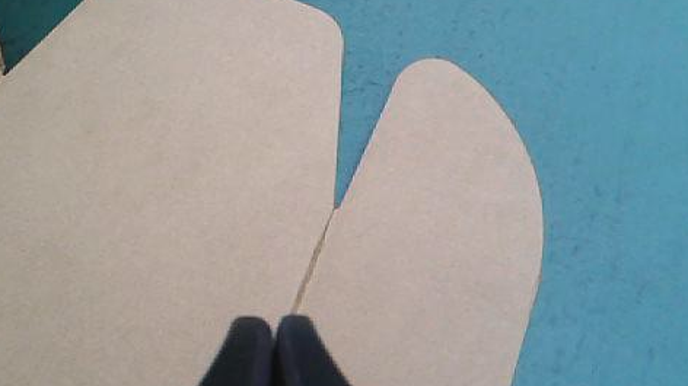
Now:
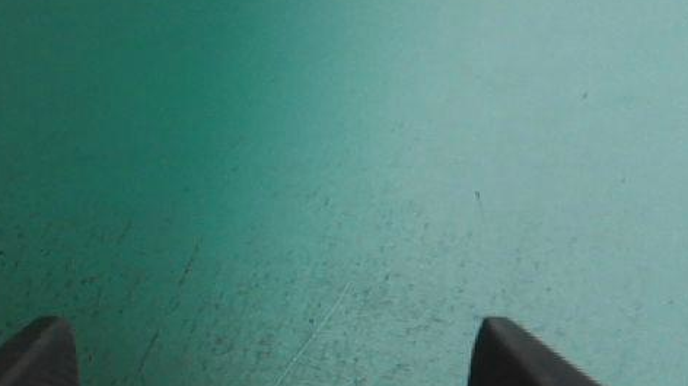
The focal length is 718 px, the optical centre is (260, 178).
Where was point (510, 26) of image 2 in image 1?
out of view
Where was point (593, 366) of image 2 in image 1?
[519, 122]
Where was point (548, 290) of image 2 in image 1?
[481, 56]
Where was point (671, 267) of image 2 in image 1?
[594, 38]
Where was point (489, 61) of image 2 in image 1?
out of view
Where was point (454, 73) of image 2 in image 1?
out of view
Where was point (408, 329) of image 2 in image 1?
[345, 89]
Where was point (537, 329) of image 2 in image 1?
[468, 90]
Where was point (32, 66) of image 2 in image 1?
out of view
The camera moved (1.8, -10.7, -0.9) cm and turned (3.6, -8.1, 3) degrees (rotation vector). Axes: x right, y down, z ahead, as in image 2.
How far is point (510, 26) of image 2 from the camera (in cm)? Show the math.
In image 1: out of view, so can't triangulate
Depth ≈ 44.7 cm
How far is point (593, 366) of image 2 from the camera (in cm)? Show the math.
In image 1: (519, 122)
Lens distortion: small
Without the rotation = (519, 122) rotated by (-3.6, 8.1, -3) degrees = (637, 148)
Parallax in y = 148 - 366 = -218 px
Pixels from centre = 148 - 178 = -30 px
Depth = (focal length × move down - pixels from centre × move ahead) / parallax = (718 × (-10.7) - (-30) × (-0.9)) / (-218) = (-7682.6 - 27) / (-218) = -7709.6 / (-218) = 35.4 cm
